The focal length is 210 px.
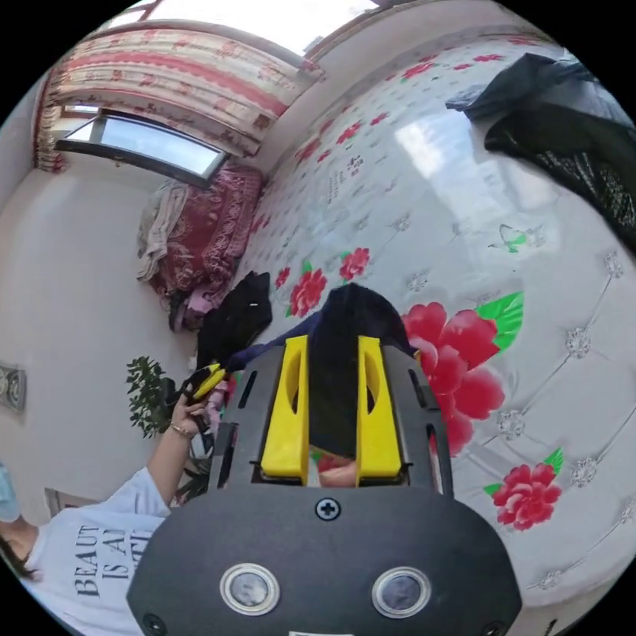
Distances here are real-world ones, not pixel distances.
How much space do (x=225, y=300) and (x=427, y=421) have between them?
0.877 meters

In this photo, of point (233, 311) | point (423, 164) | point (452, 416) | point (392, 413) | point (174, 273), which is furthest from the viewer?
point (174, 273)

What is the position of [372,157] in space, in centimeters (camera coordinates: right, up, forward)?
(16.8, 50.4, 56.0)

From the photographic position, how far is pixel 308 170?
0.943 m

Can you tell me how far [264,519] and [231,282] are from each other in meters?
1.383

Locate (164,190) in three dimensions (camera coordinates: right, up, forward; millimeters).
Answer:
(-1070, 936, 1157)

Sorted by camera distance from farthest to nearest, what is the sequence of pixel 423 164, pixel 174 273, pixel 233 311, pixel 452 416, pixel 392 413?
pixel 174 273
pixel 233 311
pixel 423 164
pixel 452 416
pixel 392 413

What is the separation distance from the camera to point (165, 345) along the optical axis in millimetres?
1334

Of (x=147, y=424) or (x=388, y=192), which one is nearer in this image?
(x=388, y=192)

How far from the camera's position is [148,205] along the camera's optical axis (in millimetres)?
1197

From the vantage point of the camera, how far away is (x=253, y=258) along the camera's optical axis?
3.605 feet

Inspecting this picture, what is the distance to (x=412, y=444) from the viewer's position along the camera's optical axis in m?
0.059

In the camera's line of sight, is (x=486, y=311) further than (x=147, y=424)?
No

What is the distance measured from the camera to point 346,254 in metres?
0.501

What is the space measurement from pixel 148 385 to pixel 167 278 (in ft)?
2.287

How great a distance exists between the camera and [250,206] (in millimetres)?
1447

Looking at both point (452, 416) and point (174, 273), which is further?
point (174, 273)

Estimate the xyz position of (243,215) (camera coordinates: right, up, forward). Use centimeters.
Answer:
(-52.5, 73.6, 140.1)

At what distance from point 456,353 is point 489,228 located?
19.8 cm

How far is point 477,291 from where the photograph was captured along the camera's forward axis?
0.804 ft

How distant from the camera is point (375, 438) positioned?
0.205 feet

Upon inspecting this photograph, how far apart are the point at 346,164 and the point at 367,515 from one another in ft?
2.883

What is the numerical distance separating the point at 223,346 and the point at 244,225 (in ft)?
3.179
